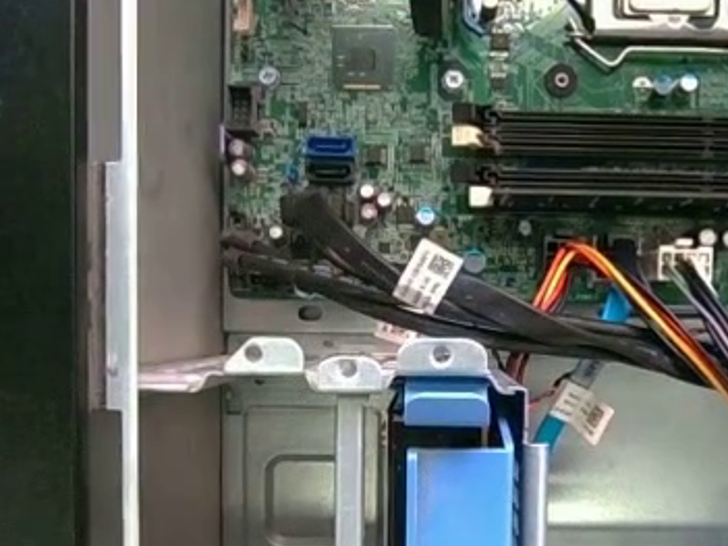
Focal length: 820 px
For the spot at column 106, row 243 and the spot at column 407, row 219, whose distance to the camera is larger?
the spot at column 407, row 219
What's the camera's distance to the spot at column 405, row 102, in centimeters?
30.2 centimetres
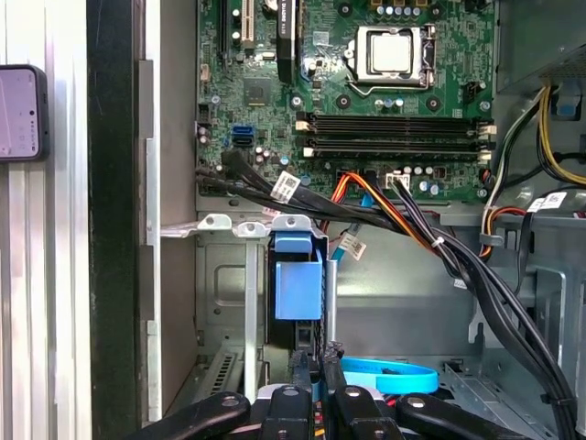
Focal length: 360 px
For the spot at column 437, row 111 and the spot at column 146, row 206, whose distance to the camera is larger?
the spot at column 437, row 111
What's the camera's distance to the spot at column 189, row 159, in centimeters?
28.0 centimetres
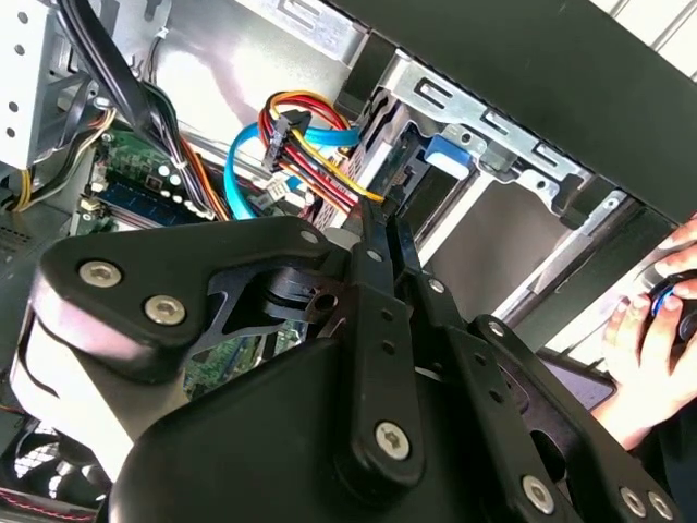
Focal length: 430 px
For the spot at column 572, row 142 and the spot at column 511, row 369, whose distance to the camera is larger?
the spot at column 572, row 142
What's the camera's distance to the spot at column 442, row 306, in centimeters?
11.7 centimetres
